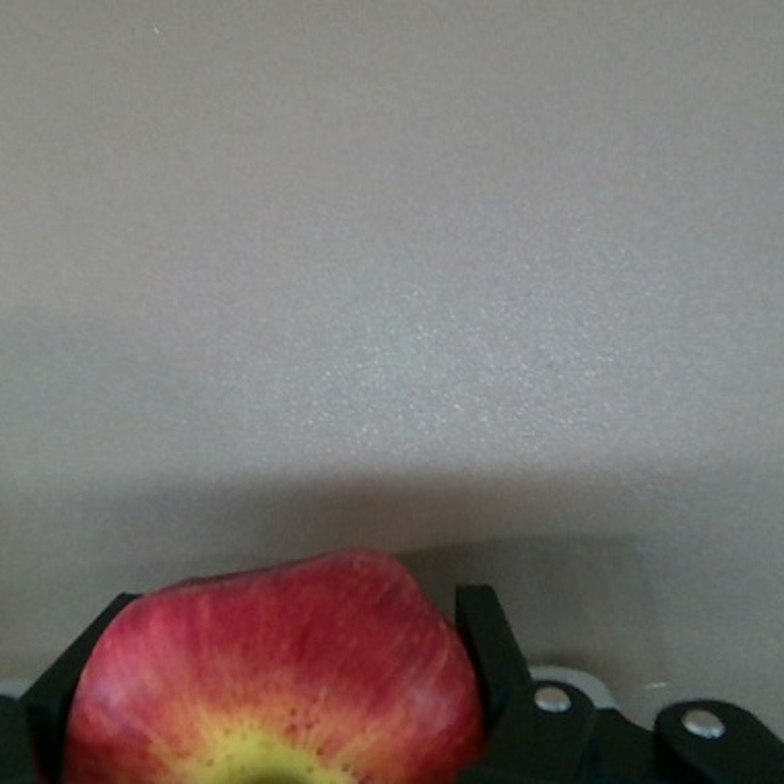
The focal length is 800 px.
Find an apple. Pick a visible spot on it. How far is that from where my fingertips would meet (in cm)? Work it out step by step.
Where the fingertips would meet: at (304, 624), depth ≈ 16.4 cm
Apple: at (304, 683), depth ≈ 11.4 cm
Ahead = object depth - fingertip depth = 11.4 - 16.4 = -5.0 cm
Right of the fingertips ≈ 0.3 cm
Down from the fingertips ≈ -1.1 cm
Distance = √(ahead² + right² + down²) = √((-5.0)² + 0.3² + (-1.1)²) = 5.1 cm
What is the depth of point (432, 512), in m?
0.17
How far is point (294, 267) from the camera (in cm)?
17.7
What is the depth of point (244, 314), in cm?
17.7
